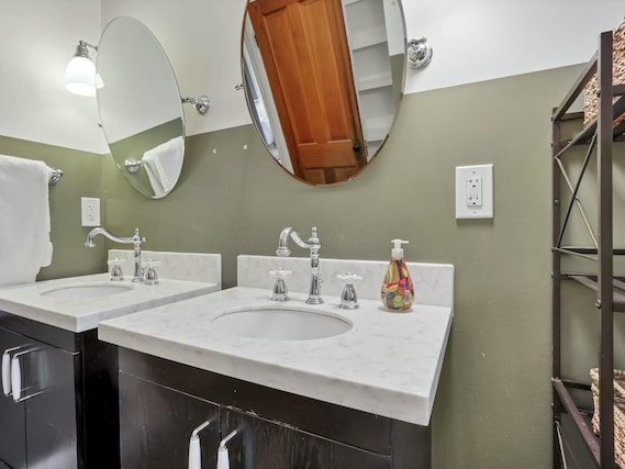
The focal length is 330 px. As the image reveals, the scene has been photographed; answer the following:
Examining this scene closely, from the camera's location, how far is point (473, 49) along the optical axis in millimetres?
827

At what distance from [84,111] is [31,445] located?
4.16 ft

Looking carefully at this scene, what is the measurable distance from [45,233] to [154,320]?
843 mm

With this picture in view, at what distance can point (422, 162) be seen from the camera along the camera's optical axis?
0.89 meters

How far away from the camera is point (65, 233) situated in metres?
1.36

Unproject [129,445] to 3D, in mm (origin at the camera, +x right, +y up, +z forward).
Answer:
(-390, -448, 693)

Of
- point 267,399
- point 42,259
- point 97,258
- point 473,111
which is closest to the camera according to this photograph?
point 267,399

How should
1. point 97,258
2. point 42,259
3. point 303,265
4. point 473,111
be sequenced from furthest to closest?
point 97,258 > point 42,259 > point 303,265 > point 473,111

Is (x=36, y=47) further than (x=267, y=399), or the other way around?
(x=36, y=47)

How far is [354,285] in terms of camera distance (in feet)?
3.00

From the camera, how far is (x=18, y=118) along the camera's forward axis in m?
1.22

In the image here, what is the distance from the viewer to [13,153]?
1.20m

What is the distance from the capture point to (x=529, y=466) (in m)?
0.78

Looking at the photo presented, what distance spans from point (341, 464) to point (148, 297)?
2.37 ft

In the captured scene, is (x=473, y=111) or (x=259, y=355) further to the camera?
(x=473, y=111)

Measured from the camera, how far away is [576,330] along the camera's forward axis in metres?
0.75

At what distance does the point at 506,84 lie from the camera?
0.80 meters

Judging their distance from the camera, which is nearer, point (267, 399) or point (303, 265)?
point (267, 399)

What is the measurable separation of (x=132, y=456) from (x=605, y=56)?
3.63 feet

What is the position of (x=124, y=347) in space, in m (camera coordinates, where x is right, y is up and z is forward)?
(-0.39, -0.24, 0.69)

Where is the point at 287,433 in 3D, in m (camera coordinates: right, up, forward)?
(-0.04, -0.31, 0.51)

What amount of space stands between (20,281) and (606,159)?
1643 millimetres

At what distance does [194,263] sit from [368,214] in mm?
685
